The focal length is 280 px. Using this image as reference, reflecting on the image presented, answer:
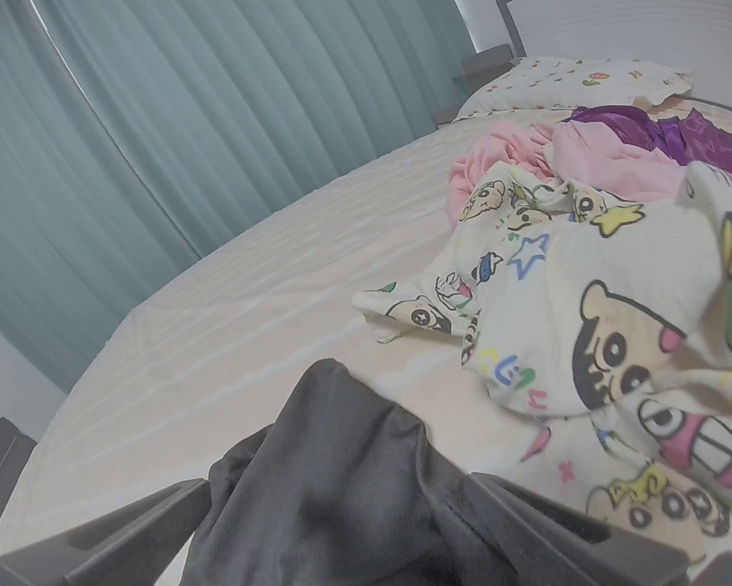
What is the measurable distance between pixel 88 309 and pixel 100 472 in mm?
1642

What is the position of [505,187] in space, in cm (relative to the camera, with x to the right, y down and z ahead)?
(10.8, -8.3, 20.8)

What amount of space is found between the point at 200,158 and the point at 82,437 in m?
1.19

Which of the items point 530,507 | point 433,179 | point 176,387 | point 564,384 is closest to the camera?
point 530,507

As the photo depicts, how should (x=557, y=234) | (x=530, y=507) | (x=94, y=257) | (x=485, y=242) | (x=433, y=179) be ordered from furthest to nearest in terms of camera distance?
(x=94, y=257)
(x=433, y=179)
(x=485, y=242)
(x=557, y=234)
(x=530, y=507)

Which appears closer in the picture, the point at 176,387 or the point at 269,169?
the point at 176,387

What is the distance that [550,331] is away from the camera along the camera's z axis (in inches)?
3.55

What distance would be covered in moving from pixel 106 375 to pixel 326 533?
2.305ft

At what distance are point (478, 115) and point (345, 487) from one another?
1119 mm

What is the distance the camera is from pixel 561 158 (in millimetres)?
167

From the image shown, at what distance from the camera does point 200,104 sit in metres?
0.99

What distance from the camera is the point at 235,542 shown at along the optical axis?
0.09 meters

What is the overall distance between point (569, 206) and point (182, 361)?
43.4cm

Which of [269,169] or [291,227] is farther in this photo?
[269,169]

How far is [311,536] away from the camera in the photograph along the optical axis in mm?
91

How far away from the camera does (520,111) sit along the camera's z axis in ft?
2.31

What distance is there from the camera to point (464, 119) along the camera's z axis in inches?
37.68

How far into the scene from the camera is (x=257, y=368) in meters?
0.24

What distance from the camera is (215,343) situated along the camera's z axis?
325mm

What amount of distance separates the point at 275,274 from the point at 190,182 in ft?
3.48

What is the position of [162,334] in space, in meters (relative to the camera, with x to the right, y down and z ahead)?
(-0.404, 0.071, 0.468)

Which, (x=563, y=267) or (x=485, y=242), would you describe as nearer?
(x=563, y=267)

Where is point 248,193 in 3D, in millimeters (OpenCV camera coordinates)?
(-524, -472, 1216)
